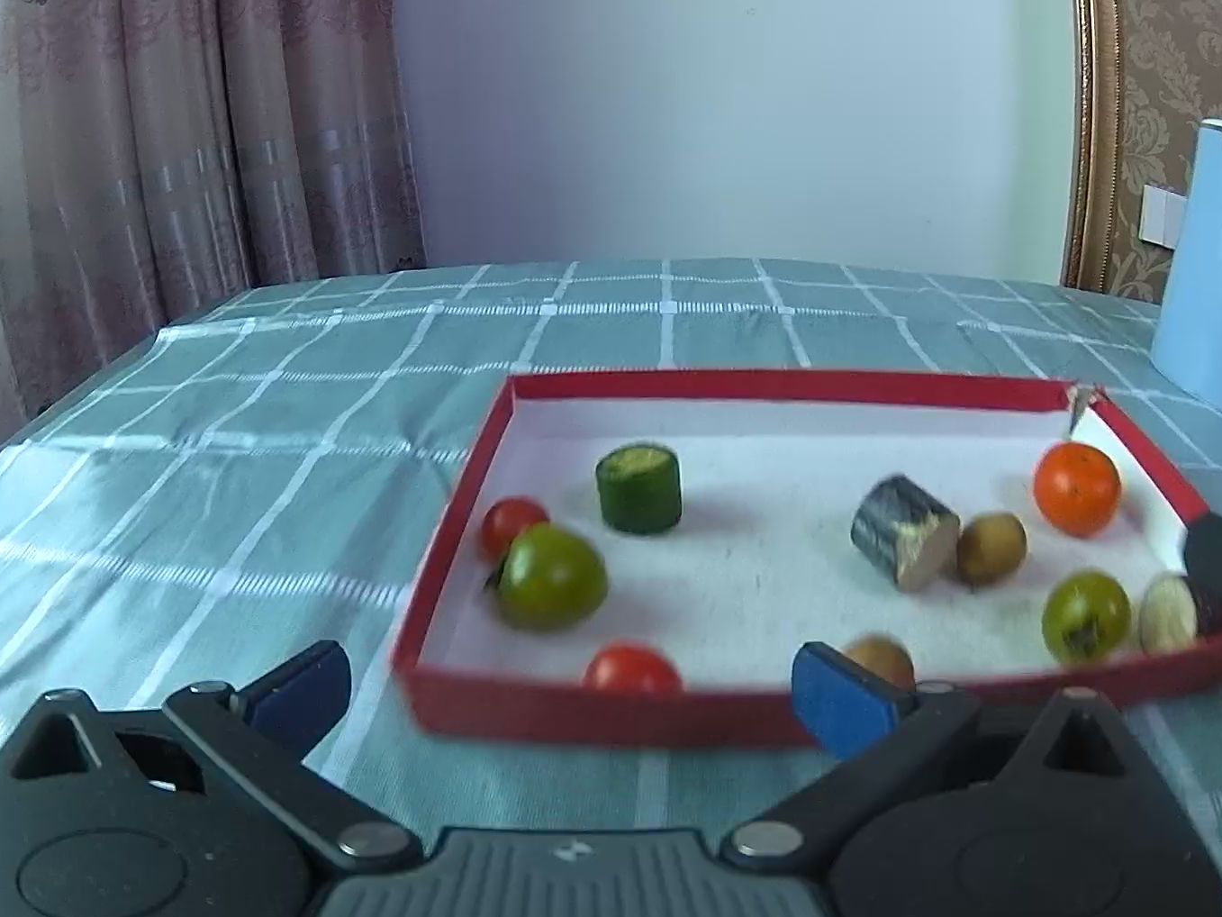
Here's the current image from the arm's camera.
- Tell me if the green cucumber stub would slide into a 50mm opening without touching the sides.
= Yes
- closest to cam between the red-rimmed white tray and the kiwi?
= kiwi
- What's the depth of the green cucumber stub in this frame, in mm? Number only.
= 250
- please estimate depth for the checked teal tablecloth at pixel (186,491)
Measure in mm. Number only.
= 317
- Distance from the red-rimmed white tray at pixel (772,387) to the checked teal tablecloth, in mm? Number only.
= 306
